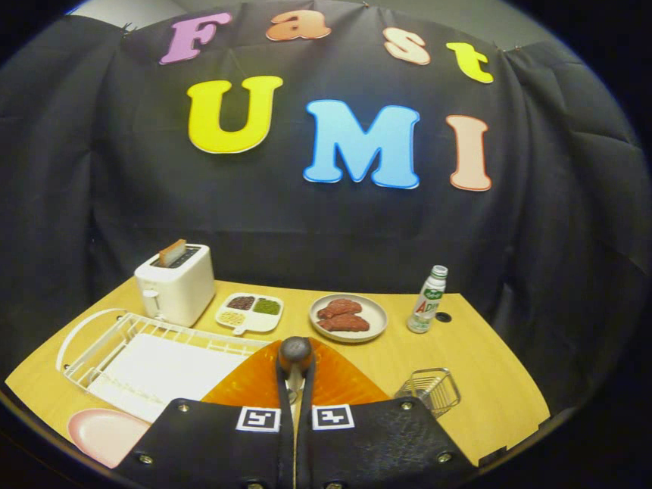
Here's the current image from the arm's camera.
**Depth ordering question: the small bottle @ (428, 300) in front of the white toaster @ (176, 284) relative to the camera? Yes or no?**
no

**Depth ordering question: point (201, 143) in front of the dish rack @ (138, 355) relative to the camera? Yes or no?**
no

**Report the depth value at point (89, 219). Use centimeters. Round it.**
67 cm

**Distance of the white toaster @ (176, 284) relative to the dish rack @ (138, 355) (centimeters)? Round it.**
20 cm

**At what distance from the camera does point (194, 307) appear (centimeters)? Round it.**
51 cm

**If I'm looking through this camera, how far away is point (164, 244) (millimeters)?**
745 mm

